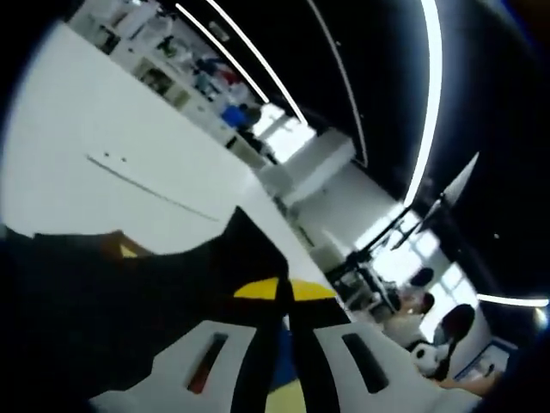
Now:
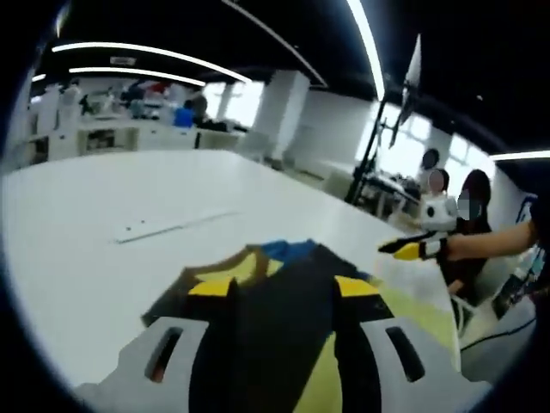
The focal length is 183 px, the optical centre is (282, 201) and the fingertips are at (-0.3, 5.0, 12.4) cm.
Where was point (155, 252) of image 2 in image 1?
[107, 194]
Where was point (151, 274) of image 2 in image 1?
[84, 209]
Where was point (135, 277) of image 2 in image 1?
[69, 197]
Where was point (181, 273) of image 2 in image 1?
[111, 233]
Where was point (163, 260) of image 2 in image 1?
[107, 207]
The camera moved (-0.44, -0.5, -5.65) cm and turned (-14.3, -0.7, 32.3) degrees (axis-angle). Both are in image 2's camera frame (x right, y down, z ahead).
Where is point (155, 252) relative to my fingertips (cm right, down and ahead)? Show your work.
Same point in image 1: (107, 194)
Lens distortion: too large to triangulate
Depth ~ 21.0 cm
Right of the camera ~ -18.3 cm
Down from the camera ~ 7.3 cm
Offset = (right, down, depth) - fingertips = (-18.3, 7.3, 21.0) - (-0.3, 5.0, 12.4) = (-18.0, 2.3, 8.6) cm
Is that point where the fingertips would close? no
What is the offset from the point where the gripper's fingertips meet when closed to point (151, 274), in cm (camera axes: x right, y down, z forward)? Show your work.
Same point in image 1: (84, 209)
Lens distortion: too large to triangulate
Depth ~ 17.4 cm
Right of the camera ~ -16.6 cm
Down from the camera ~ 9.3 cm
Offset = (right, down, depth) - fingertips = (-16.6, 9.3, 17.4) - (-0.3, 5.0, 12.4) = (-16.3, 4.3, 5.0) cm
Is that point where the fingertips would close? no
